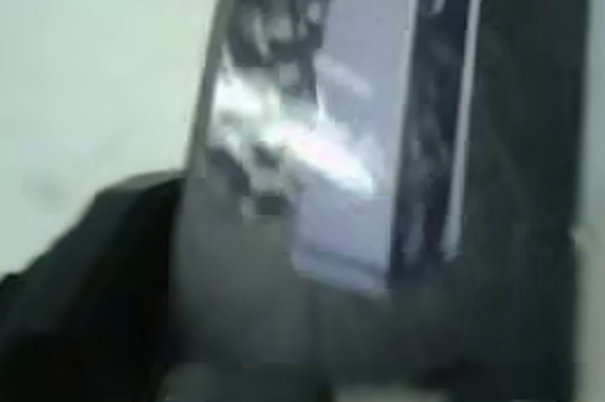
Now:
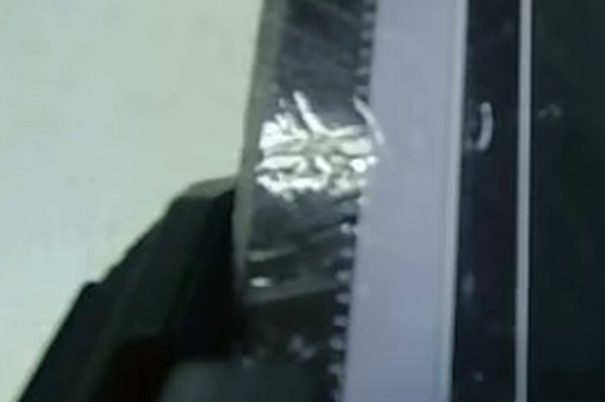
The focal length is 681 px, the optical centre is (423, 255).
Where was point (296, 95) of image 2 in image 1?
moved
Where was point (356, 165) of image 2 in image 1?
moved
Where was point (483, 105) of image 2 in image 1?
moved
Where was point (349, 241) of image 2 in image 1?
moved
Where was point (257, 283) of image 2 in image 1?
moved
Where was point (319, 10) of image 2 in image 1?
moved
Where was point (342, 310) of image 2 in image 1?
moved
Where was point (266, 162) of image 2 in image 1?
moved
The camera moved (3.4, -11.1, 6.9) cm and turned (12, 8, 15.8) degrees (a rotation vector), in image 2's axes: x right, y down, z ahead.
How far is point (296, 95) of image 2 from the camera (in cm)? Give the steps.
Match in image 1: it moved, so can't triangulate
Depth by eye ≈ 10.2 cm
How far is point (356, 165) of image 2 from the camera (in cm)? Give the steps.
Match in image 1: it moved, so can't triangulate
Depth by eye ≈ 9.7 cm
